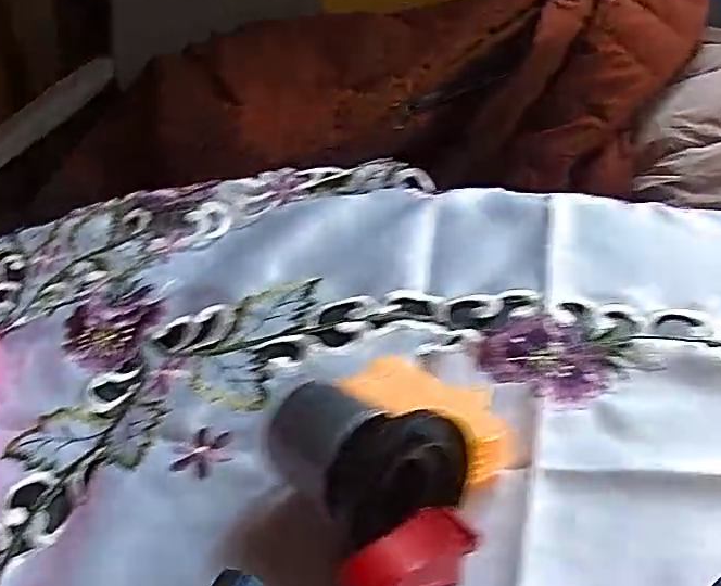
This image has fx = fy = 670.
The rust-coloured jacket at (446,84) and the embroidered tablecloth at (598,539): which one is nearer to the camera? embroidered tablecloth
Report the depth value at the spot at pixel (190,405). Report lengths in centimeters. 29.2
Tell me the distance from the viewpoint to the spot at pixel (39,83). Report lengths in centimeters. 140.7
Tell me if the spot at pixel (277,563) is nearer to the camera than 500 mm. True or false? true
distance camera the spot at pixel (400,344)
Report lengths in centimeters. 30.5
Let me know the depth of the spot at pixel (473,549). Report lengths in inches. 7.8
